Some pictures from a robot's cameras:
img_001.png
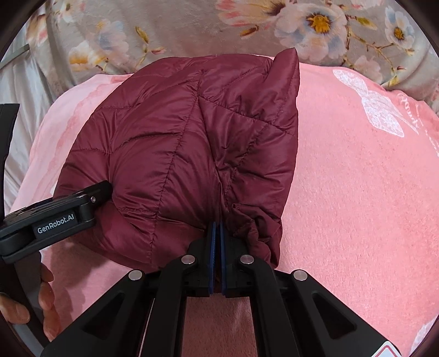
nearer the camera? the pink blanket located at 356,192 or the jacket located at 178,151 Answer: The jacket.
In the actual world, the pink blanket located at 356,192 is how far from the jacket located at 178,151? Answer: Approximately 6.9in.
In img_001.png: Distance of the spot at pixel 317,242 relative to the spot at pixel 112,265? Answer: Approximately 7.1in.
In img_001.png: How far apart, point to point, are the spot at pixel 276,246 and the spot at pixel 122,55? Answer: Approximately 24.2in.
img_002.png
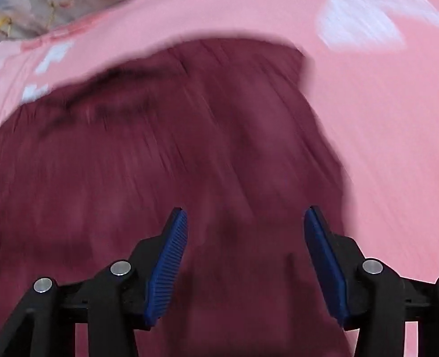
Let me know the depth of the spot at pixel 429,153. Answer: Approximately 7.2in.
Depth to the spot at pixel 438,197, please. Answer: Approximately 6.4in.
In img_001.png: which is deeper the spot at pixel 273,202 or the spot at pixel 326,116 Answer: The spot at pixel 326,116.
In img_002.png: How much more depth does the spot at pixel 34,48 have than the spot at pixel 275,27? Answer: Approximately 7.9in.
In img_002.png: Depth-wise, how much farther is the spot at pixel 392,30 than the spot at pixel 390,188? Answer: Approximately 3.2in.
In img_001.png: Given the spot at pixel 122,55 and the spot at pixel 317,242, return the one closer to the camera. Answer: The spot at pixel 317,242.
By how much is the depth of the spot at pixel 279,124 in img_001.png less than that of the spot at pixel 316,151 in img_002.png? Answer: 3.7in.
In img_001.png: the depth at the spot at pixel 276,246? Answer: Approximately 3.9in.
